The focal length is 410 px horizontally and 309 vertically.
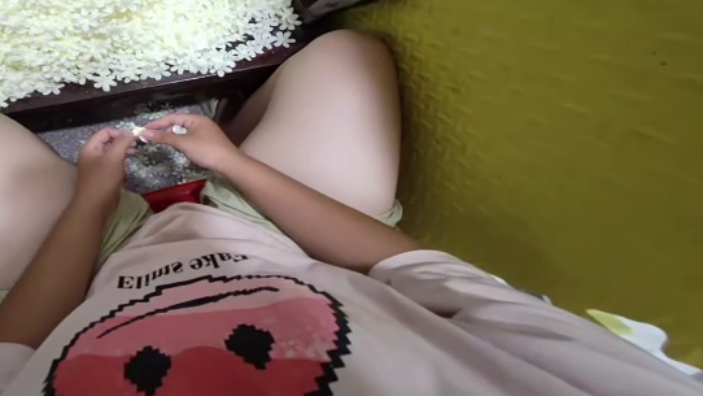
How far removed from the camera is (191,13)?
0.445 meters

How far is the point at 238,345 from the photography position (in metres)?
0.243

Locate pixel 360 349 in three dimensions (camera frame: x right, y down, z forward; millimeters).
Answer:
(-1, 94, 246)

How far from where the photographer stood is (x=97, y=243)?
0.356 meters

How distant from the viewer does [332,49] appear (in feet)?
1.494

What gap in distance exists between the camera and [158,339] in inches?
10.00

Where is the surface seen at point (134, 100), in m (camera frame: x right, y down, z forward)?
(-0.422, -0.253, 0.745)

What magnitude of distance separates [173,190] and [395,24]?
0.379 m

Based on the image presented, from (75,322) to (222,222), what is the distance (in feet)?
0.539

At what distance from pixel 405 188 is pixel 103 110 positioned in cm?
60.6

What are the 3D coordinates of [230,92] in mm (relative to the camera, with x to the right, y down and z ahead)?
(-220, -272, 791)

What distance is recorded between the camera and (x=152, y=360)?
23.2 cm

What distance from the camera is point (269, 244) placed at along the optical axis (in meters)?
0.399

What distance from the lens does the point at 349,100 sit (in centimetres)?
45.3

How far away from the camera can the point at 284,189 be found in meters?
0.399

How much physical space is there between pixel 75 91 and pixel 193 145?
0.774ft
